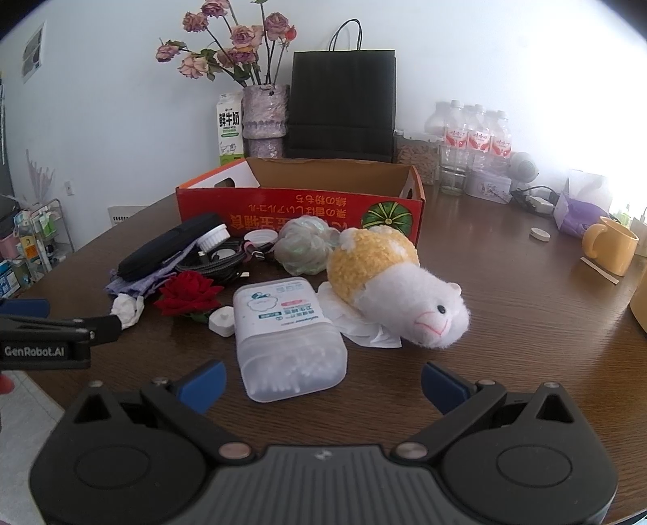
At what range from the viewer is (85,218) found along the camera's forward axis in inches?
48.18

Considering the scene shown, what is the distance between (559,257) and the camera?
14.89 inches

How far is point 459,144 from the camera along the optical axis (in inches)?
24.55

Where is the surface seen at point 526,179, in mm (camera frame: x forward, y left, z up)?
(610, -525, 291)

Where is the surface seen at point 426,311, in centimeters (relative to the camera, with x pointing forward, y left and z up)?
(19.2, -6.8, -1.4)

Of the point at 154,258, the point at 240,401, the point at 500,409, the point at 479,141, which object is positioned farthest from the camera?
the point at 479,141

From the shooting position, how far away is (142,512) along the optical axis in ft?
0.108

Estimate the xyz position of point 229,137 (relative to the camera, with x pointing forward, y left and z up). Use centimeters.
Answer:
(73.6, 26.7, 43.5)

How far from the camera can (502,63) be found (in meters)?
0.505

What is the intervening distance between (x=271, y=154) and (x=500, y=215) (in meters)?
0.582

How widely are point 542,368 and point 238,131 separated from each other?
847mm

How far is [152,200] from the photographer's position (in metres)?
1.044

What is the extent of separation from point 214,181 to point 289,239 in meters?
0.251

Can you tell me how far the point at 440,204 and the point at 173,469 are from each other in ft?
1.965

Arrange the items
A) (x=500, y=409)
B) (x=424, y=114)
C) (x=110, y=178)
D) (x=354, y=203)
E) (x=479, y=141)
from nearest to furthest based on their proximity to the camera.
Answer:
(x=500, y=409), (x=354, y=203), (x=479, y=141), (x=424, y=114), (x=110, y=178)

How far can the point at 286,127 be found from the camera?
70.3cm

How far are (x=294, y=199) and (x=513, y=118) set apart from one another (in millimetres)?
685

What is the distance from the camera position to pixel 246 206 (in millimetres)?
361

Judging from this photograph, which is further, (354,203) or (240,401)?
(354,203)

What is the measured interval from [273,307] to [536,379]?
216 mm

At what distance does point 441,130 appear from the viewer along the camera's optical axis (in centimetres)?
65.5

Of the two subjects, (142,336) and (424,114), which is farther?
(424,114)

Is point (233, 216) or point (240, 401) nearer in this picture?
point (240, 401)
